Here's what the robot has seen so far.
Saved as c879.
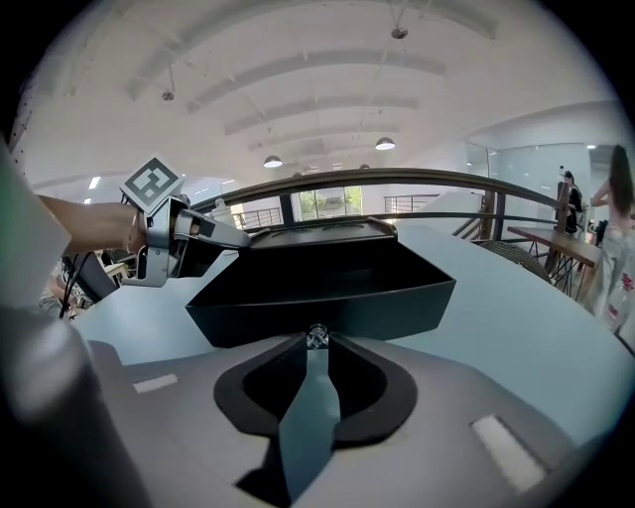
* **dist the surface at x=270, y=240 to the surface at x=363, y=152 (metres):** 7.65
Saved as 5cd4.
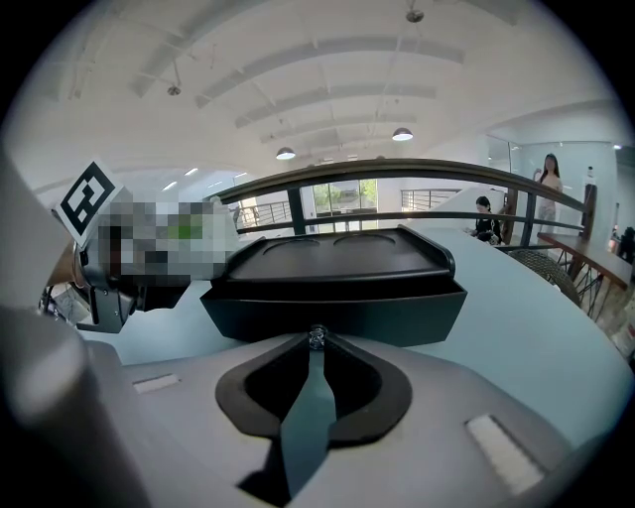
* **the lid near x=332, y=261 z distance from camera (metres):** 0.15
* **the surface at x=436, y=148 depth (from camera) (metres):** 3.14
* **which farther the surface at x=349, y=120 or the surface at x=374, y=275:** surface at x=349, y=120
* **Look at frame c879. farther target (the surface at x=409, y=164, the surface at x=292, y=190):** surface at x=409, y=164
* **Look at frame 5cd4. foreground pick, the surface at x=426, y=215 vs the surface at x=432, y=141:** surface at x=426, y=215
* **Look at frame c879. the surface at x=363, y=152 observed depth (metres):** 5.82
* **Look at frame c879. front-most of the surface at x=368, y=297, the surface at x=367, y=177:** surface at x=368, y=297
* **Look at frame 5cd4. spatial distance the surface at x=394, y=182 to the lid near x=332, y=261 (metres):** 8.36
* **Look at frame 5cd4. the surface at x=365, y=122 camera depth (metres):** 3.95
